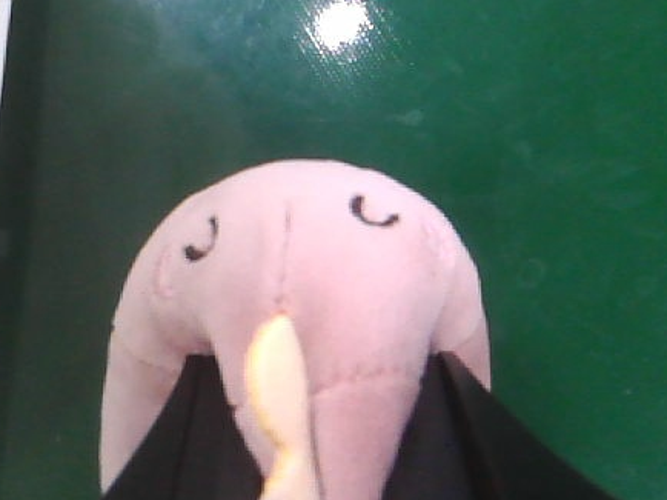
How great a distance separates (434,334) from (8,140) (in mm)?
120

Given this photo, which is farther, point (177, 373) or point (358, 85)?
point (358, 85)

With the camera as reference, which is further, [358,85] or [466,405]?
[358,85]

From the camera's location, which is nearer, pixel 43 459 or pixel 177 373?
pixel 177 373

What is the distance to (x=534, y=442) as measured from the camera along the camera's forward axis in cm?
9.2

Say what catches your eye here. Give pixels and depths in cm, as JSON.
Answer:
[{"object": "green counter", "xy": [595, 96], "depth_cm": 17.2}, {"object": "pink plush ball", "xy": [297, 280], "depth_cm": 10.4}]

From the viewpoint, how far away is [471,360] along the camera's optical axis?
0.130 meters

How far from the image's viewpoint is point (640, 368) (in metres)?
0.166

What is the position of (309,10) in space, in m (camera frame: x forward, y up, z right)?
(0.178, 0.057, -0.006)

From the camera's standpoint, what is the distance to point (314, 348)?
0.098 metres

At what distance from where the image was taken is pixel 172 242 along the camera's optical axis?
0.382ft

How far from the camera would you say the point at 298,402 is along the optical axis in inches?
3.71

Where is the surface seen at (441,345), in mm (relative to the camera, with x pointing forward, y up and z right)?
(119, -15, 17)

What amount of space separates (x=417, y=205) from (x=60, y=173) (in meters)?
0.102

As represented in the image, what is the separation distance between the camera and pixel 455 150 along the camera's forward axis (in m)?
0.173

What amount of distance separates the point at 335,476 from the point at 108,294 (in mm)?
101

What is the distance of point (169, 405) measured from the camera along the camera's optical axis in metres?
0.101

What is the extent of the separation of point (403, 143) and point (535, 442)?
0.095m
